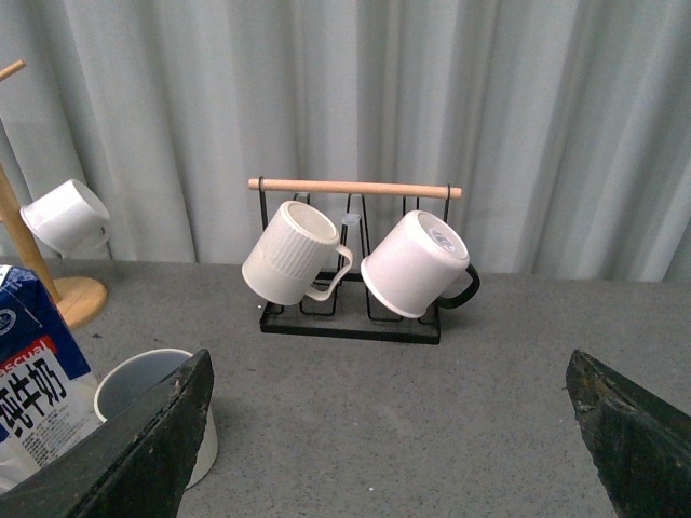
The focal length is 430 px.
I want to know how far the point at column 44, row 83 is from the camera.
Options: 26.9 centimetres | 13.0 centimetres | 114.8 centimetres | 55.5 centimetres
Answer: 55.5 centimetres
Does the gap between the lens and the point at column 40, row 351 exceed 22 centimetres?
Options: Yes | No
Answer: Yes
Which of these is closer to the viewer: the point at column 1, row 408 or the point at column 358, row 85?
Options: the point at column 1, row 408 | the point at column 358, row 85
Answer: the point at column 1, row 408
